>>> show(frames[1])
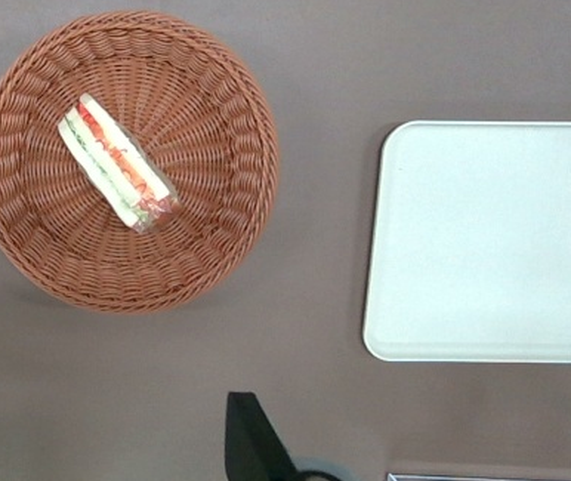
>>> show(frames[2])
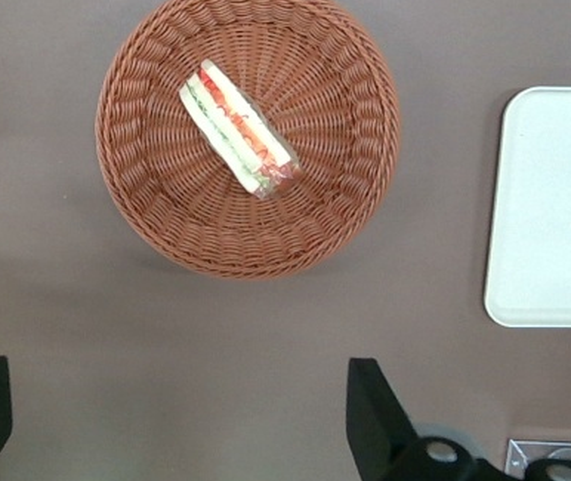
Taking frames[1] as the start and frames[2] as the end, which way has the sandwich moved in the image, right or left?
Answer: right
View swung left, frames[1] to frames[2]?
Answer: yes
